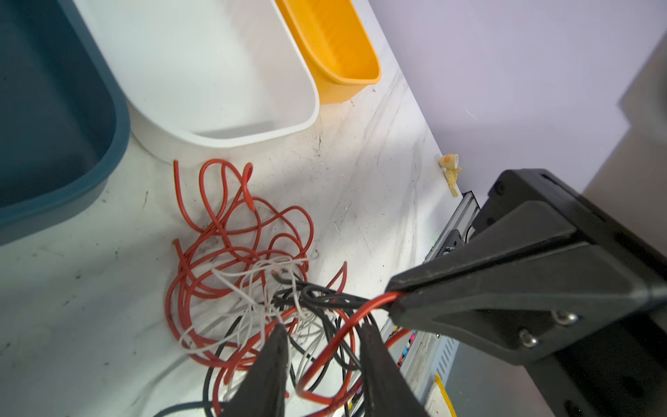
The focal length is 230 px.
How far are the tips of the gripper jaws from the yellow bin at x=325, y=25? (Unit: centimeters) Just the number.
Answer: 44.8
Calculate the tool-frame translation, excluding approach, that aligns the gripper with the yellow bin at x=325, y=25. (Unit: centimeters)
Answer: 0.2 to the right; 16.4 up
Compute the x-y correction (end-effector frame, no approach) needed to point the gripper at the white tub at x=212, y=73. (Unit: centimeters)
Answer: 11.5 to the left; 9.3 up
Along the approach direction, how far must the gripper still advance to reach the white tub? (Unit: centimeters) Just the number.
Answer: 21.3
